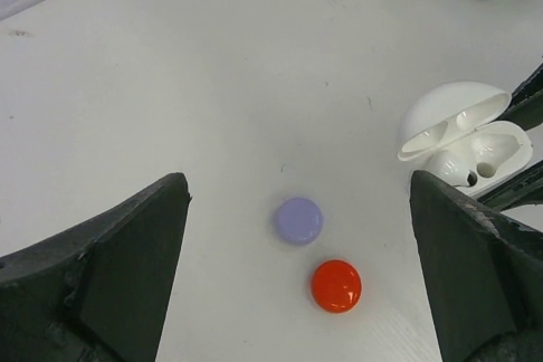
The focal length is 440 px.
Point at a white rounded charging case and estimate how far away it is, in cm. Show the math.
Position in the image: (449, 136)
Endpoints: (412, 107), (527, 163)
Apparent size = √((527 − 412)² + (163 − 107)²) = 128 px
True size ≈ 4.7 cm
Distance from the camera = focal length × true size ÷ apparent size = 440 × 4.7 ÷ 128 = 16.2 cm
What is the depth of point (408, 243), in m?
0.454
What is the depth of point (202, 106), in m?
0.519
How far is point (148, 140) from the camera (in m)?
0.494
